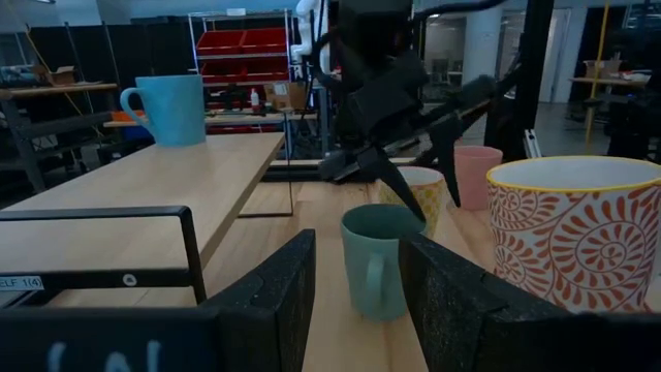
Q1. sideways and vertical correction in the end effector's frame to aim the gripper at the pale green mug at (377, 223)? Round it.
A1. 0.03 m right, 0.10 m down

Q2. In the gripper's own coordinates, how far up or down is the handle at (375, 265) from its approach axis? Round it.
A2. 0.10 m down

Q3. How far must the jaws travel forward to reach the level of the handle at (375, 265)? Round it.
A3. 0.15 m

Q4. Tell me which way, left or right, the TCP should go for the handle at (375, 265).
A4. right

